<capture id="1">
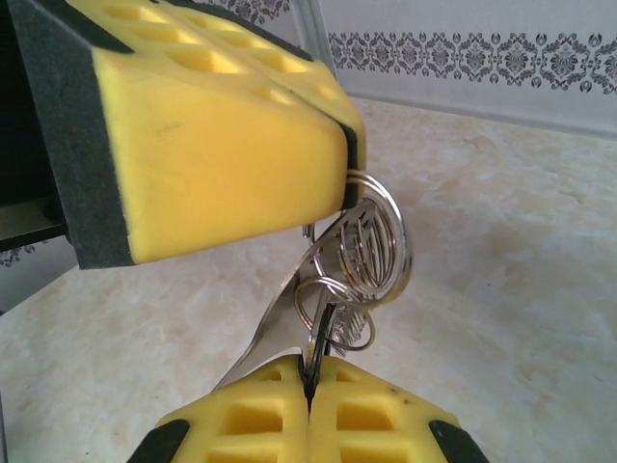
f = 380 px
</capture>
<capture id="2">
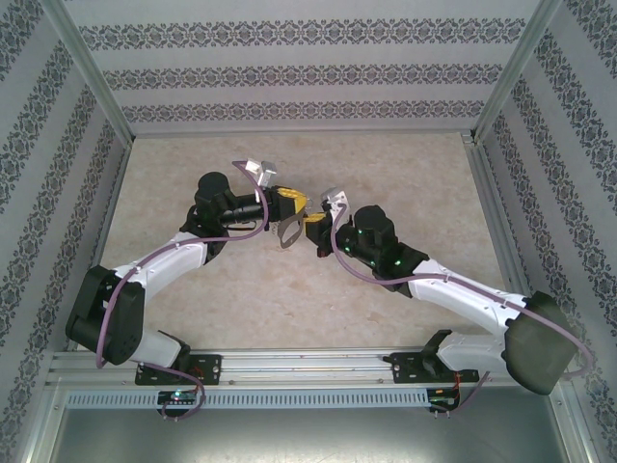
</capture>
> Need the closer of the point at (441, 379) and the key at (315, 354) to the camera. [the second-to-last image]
The closer one is the key at (315, 354).
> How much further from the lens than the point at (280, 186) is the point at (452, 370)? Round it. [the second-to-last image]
It's 10 in deeper.
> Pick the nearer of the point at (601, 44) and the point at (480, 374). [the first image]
The nearer one is the point at (480, 374).
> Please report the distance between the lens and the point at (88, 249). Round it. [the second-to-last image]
3 in, roughly.
